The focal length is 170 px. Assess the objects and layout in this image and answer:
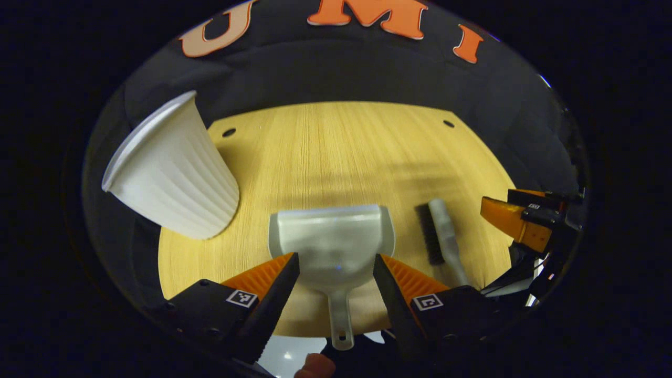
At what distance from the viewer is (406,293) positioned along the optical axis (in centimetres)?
7.4

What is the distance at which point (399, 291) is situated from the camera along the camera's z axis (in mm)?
77

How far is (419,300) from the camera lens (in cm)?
6.1
